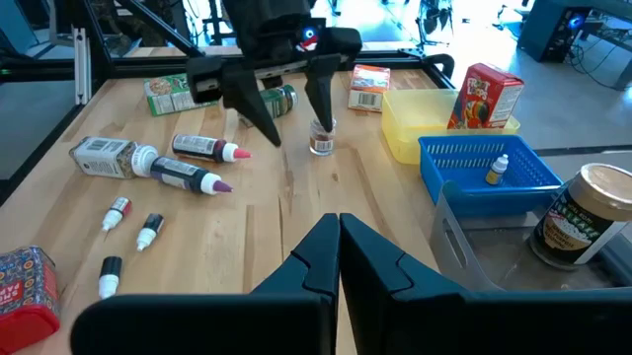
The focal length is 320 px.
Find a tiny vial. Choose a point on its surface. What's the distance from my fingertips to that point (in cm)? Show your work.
Where the fingertips would meet: at (344, 230), depth ≈ 10.9 cm
Tiny vial: at (119, 210), depth ≈ 39.5 cm
Ahead = object depth - fingertip depth = 39.5 - 10.9 = 28.6 cm
Right of the fingertips ≈ -25.1 cm
Down from the fingertips ≈ 2.5 cm
Total distance = √(ahead² + right² + down²) = √(28.6² + (-25.1)² + 2.5²) = 38.1 cm
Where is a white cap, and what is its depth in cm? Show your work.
Pixel: (145, 153)
Edge pixels: (136, 175), (149, 146)
Size in pixels = √((149 - 136)² + (175 - 146)²) = 32 px
Real size ≈ 4.3 cm
Depth = focal length · real size / size in pixels = 320 · 4.3 / 32 = 43.0 cm
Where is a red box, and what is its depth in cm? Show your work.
Pixel: (492, 87)
Edge pixels: (459, 93), (511, 112)
Size in pixels = √((511 - 459)² + (112 - 93)²) = 55 px
Real size ≈ 8.0 cm
Depth = focal length · real size / size in pixels = 320 · 8.0 / 55 = 46.5 cm
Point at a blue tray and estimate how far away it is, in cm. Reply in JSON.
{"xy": [459, 157], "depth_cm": 47.1}
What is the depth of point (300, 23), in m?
0.303
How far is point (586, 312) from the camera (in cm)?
3.6
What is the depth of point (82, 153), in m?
0.437
